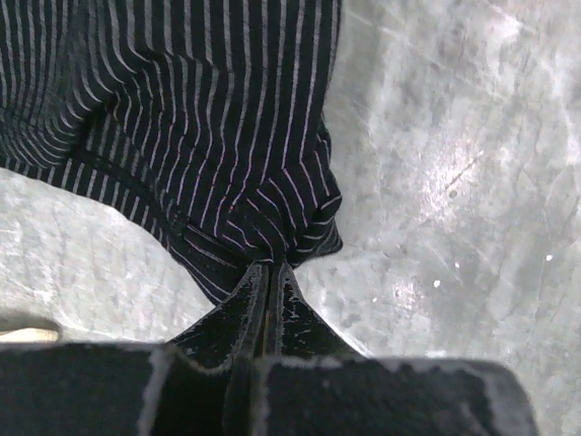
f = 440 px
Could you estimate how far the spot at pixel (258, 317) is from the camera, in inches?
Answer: Approximately 3.7 inches.
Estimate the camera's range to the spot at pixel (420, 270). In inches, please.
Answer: Maybe 7.0 inches.
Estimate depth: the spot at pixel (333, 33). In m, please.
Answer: About 0.147 metres.
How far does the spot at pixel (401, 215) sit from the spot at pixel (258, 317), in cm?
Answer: Around 9.4 centimetres, point to point.
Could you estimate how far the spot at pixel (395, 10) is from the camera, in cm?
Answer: It's roughly 14.8 centimetres from the lens.
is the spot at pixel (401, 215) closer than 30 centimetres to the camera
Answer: yes
